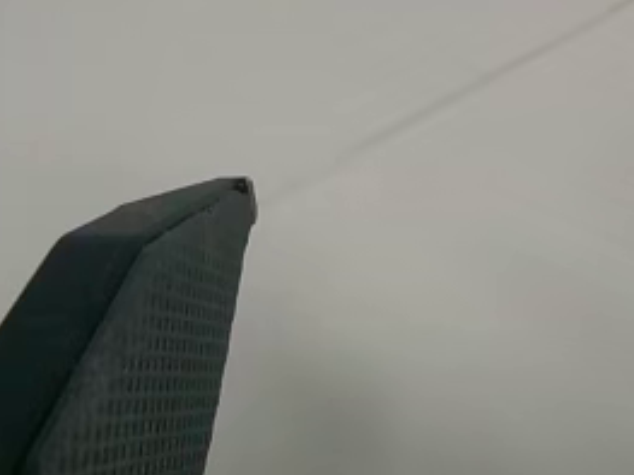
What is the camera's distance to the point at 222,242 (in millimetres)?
97

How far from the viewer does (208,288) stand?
0.092 m

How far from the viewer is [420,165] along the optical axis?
24.3cm

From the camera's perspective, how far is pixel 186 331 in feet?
0.281

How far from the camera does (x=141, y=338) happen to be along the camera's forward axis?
76 millimetres

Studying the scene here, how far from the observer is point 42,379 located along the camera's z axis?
6.7cm

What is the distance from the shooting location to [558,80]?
0.831 feet

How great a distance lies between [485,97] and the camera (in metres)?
0.257

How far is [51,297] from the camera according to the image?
0.074 meters
